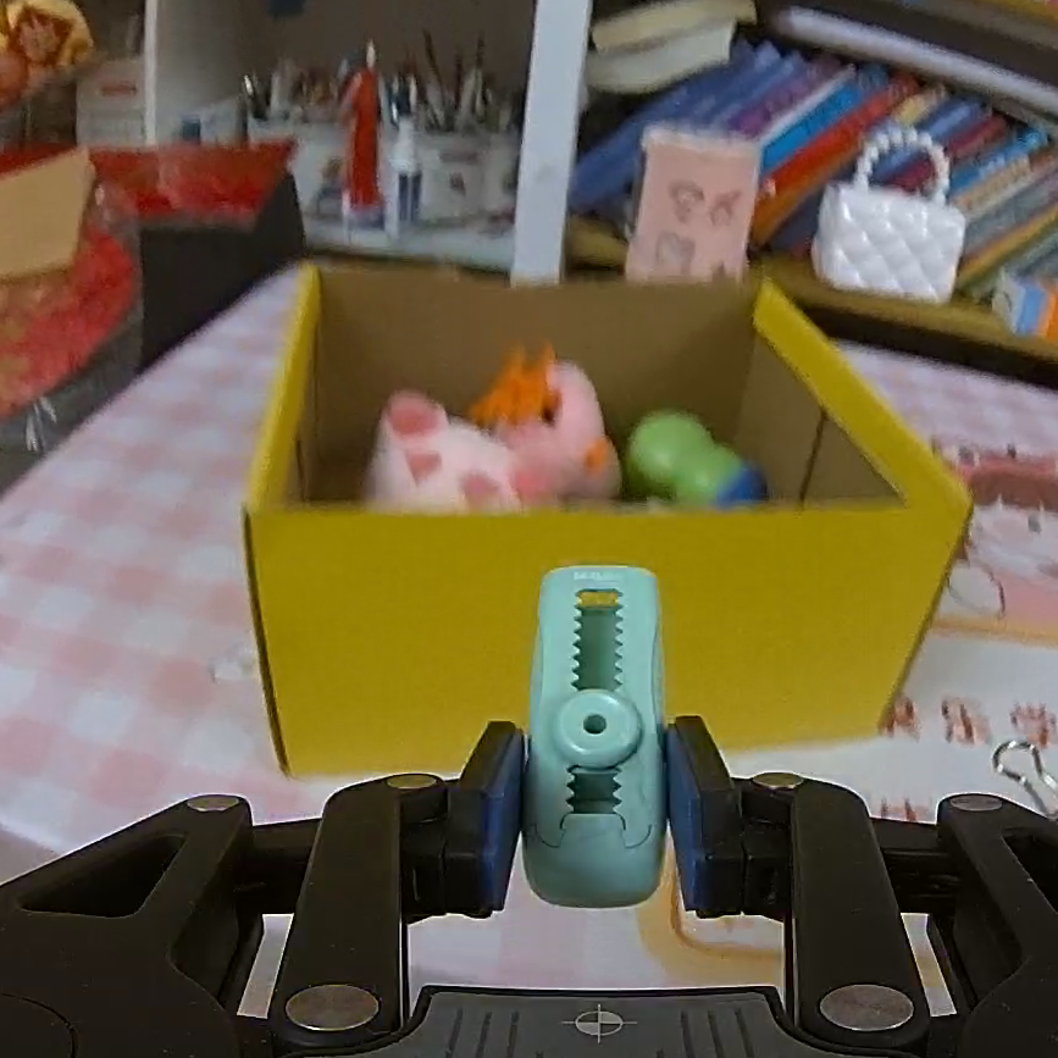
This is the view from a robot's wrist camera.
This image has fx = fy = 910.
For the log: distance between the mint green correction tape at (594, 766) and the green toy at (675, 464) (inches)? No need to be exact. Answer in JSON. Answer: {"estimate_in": 13}
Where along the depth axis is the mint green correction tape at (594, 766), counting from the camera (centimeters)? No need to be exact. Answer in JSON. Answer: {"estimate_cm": 13}
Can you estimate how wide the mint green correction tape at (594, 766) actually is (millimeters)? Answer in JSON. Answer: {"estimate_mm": 20}
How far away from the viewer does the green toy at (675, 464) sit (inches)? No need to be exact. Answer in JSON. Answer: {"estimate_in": 18}
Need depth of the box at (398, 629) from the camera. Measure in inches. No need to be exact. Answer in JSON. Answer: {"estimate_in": 11}
